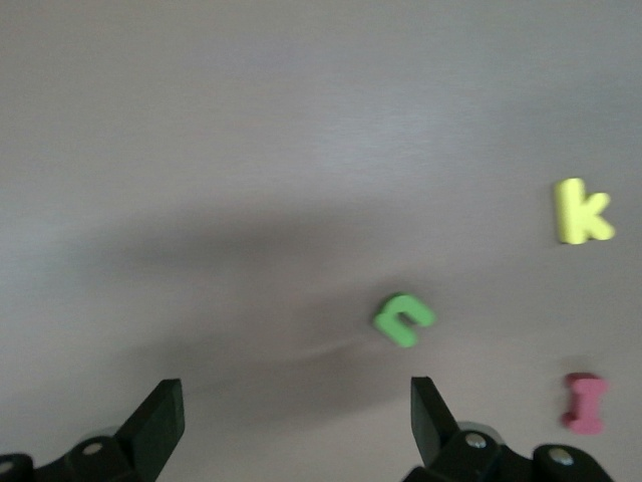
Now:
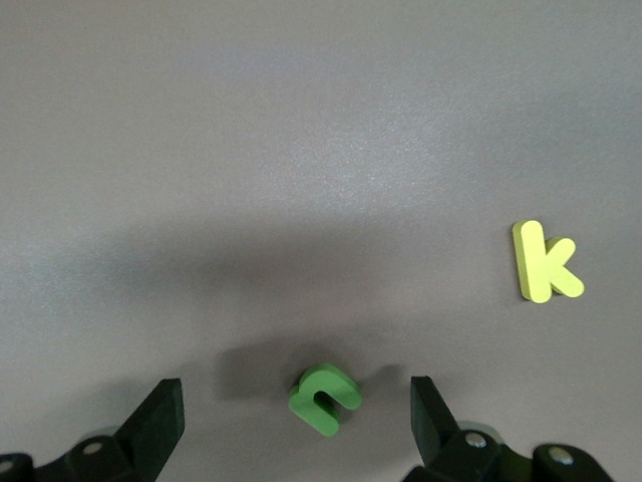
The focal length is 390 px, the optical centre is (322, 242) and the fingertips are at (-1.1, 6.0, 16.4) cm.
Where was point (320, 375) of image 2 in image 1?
[400, 299]
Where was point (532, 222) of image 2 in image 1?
[572, 180]
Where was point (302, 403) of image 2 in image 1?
[386, 320]
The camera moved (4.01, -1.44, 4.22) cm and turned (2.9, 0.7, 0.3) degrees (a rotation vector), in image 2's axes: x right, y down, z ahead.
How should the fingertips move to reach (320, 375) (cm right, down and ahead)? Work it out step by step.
In image 1: (400, 299)
Lens distortion: small
Corrected for the turn = (400, 299) rotated by (-2.9, -0.7, -0.3) degrees = (396, 319)
Shift in x = 396 − 320 = 76 px
Pixels from centre = 396 − 322 = 74 px
Depth = (focal length × move right − pixels from centre × move ahead) / shift = (390 × 4.01 − 74 × 4.22) / 76 = (1563.9 − 312.28) / 76 = 1251.62 / 76 = 16.5 cm
Right of the camera = (x − centre x) × depth / focal length = (320 − 322) × 16.5 / 390 = -0.1 cm
Down from the camera = (y − centre y) × depth / focal length = (375 − 242) × 16.5 / 390 = 5.6 cm
Offset = (right, down, depth) − fingertips = (-0.1, 5.6, 16.5) − (-1.1, 6.0, 16.4) = (1.0, -0.4, 0.1) cm
Between the fingers? yes
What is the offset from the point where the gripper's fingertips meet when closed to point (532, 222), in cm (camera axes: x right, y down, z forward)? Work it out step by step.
In image 1: (572, 180)
Lens distortion: small, but the point shifts too little to triangulate reliably
Estimated depth ≈ 15.2 cm
Right of the camera = (x − centre x) × depth / focal length = (532 − 322) × 15.2 / 390 = 8.2 cm
Down from the camera = (y − centre y) × depth / focal length = (222 − 242) × 15.2 / 390 = -0.8 cm
Offset = (right, down, depth) − fingertips = (8.2, -0.8, 15.2) − (-1.1, 6.0, 16.4) = (9.3, -6.8, -1.2) cm
Between the fingers? no
